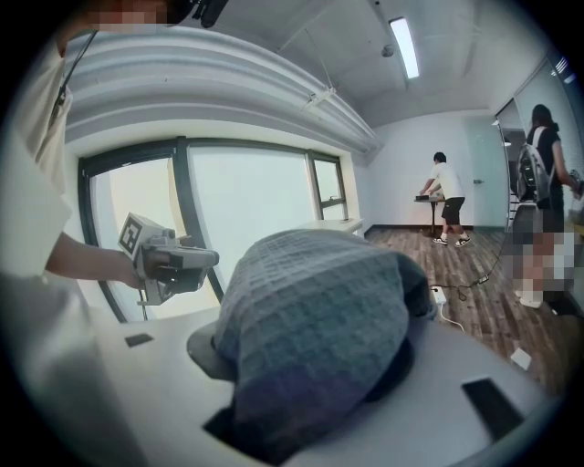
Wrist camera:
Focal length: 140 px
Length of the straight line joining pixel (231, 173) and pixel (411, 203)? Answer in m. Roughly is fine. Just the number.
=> 3.6
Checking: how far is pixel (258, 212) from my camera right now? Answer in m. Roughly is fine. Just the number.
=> 1.5
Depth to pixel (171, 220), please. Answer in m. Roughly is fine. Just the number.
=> 0.9
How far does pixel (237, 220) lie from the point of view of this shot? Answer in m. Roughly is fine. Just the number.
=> 1.3
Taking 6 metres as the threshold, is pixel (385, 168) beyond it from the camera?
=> No.
